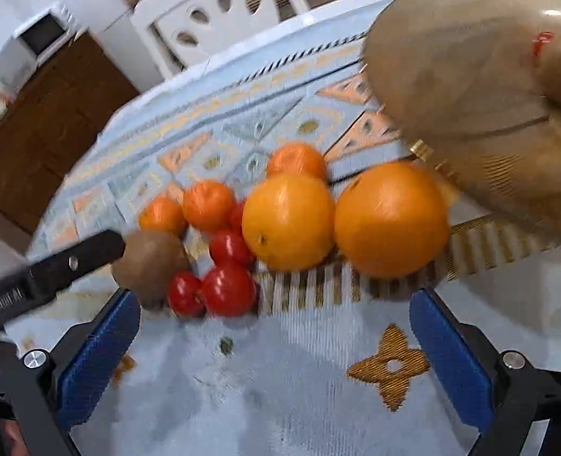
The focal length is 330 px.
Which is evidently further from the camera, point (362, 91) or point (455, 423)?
point (362, 91)

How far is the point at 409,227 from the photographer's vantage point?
0.131m

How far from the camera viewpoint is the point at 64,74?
1.233 metres

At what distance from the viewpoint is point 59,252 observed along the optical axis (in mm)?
136

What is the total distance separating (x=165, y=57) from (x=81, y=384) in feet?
2.520

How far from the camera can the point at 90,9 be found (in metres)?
1.373

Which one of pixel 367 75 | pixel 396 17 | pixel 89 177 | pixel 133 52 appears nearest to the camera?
pixel 367 75

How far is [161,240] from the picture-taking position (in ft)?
0.725

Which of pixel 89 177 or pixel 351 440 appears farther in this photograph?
pixel 89 177

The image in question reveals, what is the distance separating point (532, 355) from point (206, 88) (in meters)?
0.465

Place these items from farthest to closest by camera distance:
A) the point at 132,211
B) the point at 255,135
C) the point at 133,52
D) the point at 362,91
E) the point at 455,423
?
1. the point at 133,52
2. the point at 132,211
3. the point at 255,135
4. the point at 362,91
5. the point at 455,423

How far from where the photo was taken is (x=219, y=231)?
0.222 m

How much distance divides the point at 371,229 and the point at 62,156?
4.954ft

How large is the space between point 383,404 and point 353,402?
0.58 inches

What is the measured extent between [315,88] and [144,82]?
1931mm

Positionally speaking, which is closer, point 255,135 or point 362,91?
point 362,91

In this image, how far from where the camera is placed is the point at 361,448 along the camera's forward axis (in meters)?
0.127

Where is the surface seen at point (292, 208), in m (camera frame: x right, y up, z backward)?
(0.006, 0.010, -0.165)

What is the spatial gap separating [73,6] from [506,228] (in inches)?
86.31

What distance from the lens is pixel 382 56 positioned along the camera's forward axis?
0.583 feet

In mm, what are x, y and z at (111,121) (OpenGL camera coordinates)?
(-368, 226, -625)

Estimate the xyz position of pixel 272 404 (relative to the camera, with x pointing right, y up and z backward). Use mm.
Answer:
(-4, -96, -160)

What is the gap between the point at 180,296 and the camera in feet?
0.659
